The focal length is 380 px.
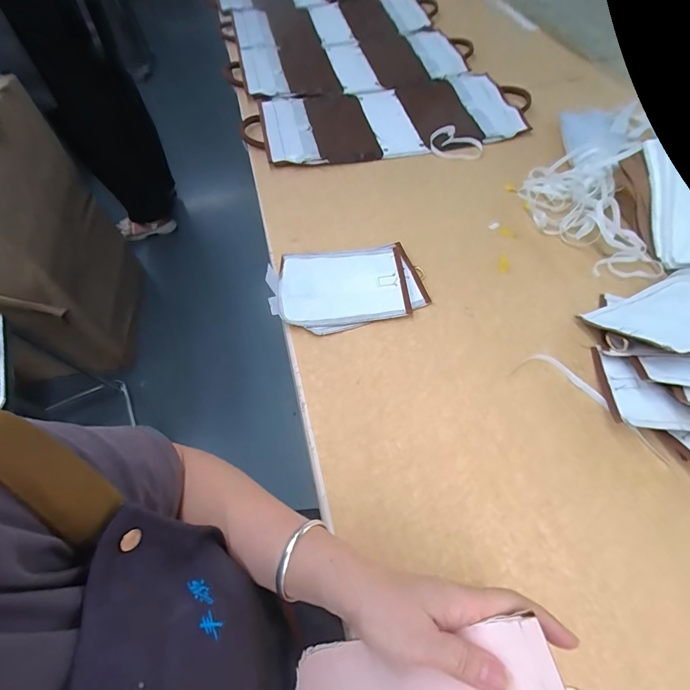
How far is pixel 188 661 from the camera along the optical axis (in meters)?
0.207

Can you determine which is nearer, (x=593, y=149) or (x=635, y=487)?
(x=635, y=487)

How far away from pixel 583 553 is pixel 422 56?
0.982 m

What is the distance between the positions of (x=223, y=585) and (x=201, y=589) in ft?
0.070

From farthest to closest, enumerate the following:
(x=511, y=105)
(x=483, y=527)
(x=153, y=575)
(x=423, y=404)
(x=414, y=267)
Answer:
(x=511, y=105), (x=414, y=267), (x=423, y=404), (x=483, y=527), (x=153, y=575)

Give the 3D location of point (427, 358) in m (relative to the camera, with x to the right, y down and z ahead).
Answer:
(0.107, 0.017, 0.495)

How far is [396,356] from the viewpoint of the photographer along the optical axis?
0.497m

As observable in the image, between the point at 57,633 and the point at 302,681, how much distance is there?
0.196m

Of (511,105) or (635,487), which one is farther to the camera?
(511,105)

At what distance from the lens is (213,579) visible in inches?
10.24

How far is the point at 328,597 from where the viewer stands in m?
0.266

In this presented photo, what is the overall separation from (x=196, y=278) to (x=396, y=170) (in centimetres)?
109.6

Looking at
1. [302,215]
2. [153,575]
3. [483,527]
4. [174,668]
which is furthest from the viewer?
[302,215]

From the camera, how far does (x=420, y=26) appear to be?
94.1cm

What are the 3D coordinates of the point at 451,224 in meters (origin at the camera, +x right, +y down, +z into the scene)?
(0.176, -0.198, 0.629)

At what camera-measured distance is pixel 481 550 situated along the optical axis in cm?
38.0

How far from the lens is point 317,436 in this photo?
44.0 cm

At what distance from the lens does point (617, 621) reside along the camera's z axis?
1.141 feet

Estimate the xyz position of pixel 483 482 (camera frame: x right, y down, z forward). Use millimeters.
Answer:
(151, 149, 414)

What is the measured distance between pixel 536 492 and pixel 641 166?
1.684ft

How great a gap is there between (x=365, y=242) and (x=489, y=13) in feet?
2.553

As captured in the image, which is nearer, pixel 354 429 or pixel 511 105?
pixel 354 429

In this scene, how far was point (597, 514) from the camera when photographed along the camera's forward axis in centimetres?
39.6
